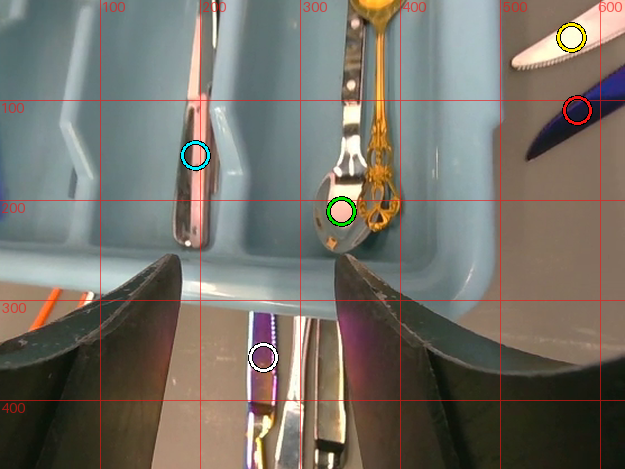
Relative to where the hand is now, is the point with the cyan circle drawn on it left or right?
left
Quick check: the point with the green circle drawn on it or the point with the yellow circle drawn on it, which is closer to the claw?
point with the green circle drawn on it
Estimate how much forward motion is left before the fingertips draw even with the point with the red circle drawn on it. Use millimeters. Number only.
116
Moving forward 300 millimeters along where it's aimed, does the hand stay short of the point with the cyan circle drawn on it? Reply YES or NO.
NO
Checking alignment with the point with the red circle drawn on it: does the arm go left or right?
right
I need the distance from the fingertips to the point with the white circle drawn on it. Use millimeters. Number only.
160
